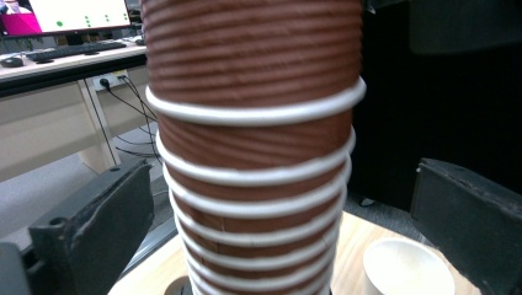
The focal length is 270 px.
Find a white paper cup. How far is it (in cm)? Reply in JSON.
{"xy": [405, 269], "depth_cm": 27.8}
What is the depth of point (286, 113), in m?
0.08
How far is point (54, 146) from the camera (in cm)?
121.4
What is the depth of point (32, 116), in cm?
111.5
